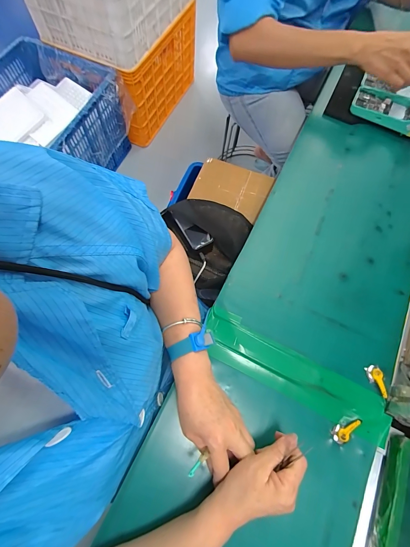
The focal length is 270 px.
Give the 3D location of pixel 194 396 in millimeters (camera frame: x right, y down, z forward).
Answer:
(-14, 163, 364)

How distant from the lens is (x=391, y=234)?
52.4 cm

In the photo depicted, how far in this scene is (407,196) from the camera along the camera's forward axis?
55.1cm

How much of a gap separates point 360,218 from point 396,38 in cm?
33.1

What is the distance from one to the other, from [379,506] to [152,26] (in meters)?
1.580

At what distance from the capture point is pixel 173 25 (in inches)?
48.39

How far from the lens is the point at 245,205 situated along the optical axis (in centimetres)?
71.4

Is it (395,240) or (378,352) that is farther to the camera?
(395,240)

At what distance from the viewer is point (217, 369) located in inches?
17.15

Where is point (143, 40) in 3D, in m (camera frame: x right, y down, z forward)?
(-0.244, -0.933, 1.098)

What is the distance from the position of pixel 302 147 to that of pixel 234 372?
1.593ft

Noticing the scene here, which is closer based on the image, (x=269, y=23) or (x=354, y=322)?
(x=354, y=322)

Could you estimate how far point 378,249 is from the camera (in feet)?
1.675

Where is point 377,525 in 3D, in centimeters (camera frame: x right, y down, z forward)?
(22.7, 33.3, 36.2)

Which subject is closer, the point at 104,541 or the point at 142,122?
the point at 104,541

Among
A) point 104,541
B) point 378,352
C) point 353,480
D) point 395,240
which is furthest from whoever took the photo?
point 395,240

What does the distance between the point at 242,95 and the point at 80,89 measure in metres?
0.828

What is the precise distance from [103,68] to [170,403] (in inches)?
49.86

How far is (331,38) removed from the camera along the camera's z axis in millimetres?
554

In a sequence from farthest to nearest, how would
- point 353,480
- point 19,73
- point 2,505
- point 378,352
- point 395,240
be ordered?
point 19,73, point 395,240, point 378,352, point 353,480, point 2,505

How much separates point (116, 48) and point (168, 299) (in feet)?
3.658

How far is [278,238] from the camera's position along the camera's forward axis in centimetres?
51.0

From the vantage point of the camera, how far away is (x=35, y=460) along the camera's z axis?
0.219 meters
